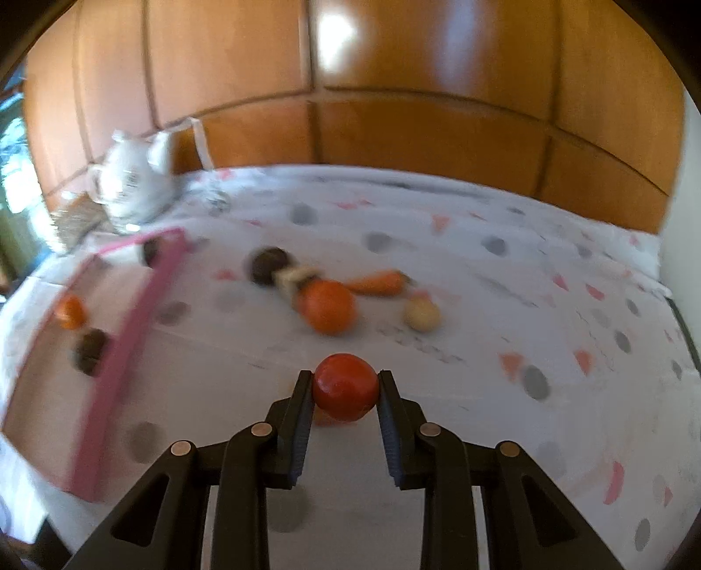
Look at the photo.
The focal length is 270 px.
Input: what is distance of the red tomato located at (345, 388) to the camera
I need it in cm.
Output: 10.1 cm
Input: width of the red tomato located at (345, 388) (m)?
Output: 0.027 m
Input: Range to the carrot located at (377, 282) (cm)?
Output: 21.8 cm
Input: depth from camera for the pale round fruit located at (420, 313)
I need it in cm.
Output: 18.8 cm
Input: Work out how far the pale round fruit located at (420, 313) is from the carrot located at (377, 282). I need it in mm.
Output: 48 mm
